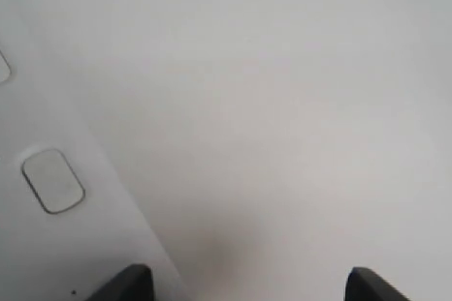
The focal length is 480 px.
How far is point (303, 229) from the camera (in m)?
0.165
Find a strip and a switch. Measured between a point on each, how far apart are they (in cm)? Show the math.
Strip: at (21, 272), depth ≈ 11.7 cm
Switch: at (54, 181), depth ≈ 12.4 cm
Difference across the image ≈ 2.3 cm
Depth difference = 12.4 - 11.7 = 0.7 cm
Distance = √(difference across the image² + depth difference²) = √(2.3² + 0.7²) = 2.4 cm
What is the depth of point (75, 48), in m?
0.162
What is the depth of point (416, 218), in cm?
17.5
